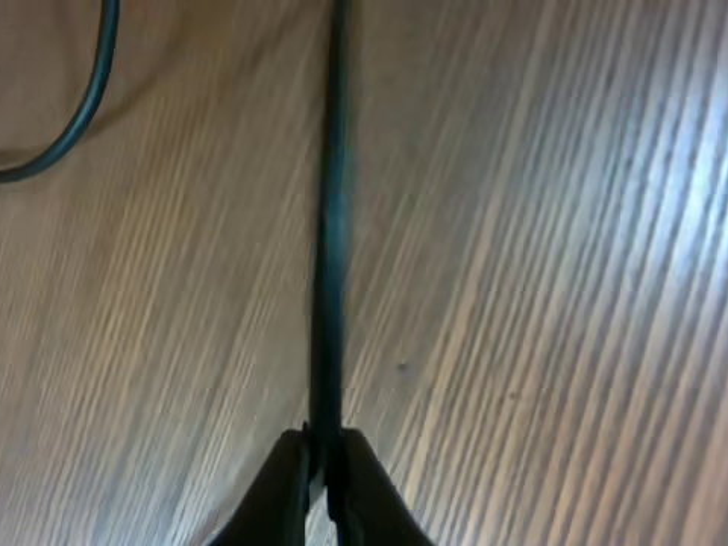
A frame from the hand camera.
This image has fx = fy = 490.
- Find the depth of the point at (x=671, y=41). Answer in centimetres. Digits only.
= 20.7
- What's the camera depth reading for the point at (x=581, y=358), in centimetres? Digits only.
= 20.4
- how far is the point at (x=581, y=358) from the point at (x=671, y=41) in real life
Answer in centimetres. Digits only.
= 13.3
- Camera distance of the point at (x=596, y=58), in centimetres? Digits only.
= 20.6
- Let me know the depth of the point at (x=58, y=349). Answer in centimetres. Digits only.
= 20.3
- How far from the camera would you say the point at (x=140, y=381) is, in centimetres? Digits only.
= 20.3
- Tell me how far into the scene the point at (x=273, y=200) sits, measured from the camera. Answer in centimetres. Digits only.
= 20.5
